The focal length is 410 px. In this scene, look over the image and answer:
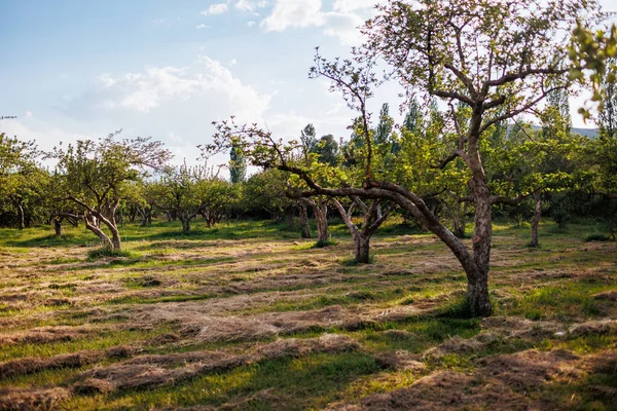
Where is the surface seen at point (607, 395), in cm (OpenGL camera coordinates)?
(420, -267, -582)

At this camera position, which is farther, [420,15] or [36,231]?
[36,231]

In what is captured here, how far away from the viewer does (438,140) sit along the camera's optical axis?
67.1ft

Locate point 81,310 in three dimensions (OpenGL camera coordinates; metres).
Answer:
(-6.75, -3.14, -12.34)

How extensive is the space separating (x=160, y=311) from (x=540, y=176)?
1552cm

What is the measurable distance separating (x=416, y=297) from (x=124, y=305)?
29.6 ft

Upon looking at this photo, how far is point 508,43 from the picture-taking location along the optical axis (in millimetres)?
10297

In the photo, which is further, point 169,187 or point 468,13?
point 169,187

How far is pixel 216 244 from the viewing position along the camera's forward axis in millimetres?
35094

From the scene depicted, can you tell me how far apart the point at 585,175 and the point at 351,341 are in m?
20.6

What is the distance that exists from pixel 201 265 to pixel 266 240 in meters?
16.0

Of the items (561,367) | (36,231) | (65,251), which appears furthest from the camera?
(36,231)

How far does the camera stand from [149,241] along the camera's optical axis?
119 ft

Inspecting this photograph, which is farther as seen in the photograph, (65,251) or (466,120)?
(65,251)

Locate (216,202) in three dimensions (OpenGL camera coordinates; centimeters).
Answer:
(-1116, 31, -5025)

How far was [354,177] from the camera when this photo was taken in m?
21.5

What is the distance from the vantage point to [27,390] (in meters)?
6.65

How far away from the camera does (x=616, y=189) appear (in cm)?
2566

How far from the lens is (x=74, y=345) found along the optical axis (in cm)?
921

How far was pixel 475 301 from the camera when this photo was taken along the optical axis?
10.6 metres

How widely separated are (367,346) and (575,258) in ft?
56.0

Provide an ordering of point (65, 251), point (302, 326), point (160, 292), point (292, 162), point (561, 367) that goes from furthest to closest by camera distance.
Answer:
1. point (65, 251)
2. point (160, 292)
3. point (292, 162)
4. point (302, 326)
5. point (561, 367)

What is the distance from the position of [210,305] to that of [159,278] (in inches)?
216
